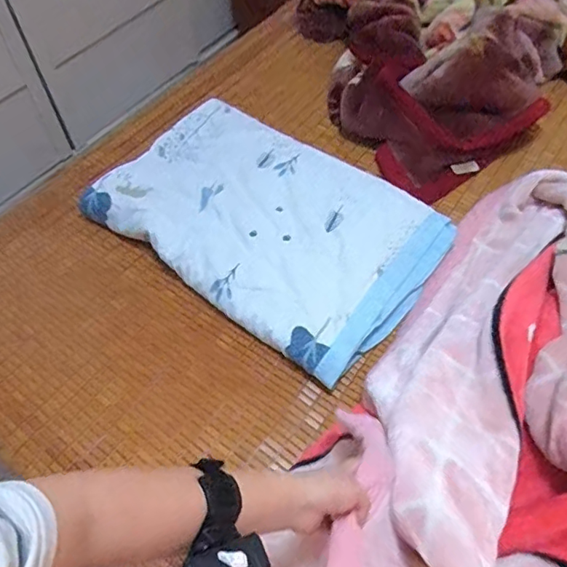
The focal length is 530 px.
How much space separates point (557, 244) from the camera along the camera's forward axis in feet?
3.401

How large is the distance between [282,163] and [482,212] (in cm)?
46.7

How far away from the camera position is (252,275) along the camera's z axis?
1020 mm

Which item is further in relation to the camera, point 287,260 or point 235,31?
point 235,31

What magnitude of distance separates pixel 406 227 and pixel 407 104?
1.326 ft

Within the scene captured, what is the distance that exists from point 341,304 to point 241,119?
0.622 m

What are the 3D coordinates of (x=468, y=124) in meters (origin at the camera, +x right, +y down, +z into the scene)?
(0.444, -0.383, 1.263)

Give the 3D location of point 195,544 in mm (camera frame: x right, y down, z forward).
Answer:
(-70, 207, 415)

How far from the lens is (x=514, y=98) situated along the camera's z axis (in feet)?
4.024

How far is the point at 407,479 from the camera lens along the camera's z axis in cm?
58.4

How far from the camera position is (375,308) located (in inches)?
38.21

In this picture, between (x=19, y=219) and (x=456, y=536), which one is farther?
(x=19, y=219)

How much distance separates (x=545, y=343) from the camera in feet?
3.007

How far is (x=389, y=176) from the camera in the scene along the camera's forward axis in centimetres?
129.0

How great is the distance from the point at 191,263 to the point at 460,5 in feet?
3.449

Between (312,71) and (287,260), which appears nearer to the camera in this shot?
(287,260)

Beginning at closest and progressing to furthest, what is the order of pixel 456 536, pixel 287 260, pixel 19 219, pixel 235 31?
pixel 456 536, pixel 287 260, pixel 19 219, pixel 235 31

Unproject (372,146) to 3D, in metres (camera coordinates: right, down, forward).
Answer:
(0.224, -0.346, 1.327)

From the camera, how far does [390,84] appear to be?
133.6 cm

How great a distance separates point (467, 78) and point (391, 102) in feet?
0.606

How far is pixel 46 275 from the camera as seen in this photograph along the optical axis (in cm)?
112.8

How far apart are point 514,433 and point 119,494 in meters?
0.581

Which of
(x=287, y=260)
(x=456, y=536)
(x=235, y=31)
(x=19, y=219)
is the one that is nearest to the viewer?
(x=456, y=536)
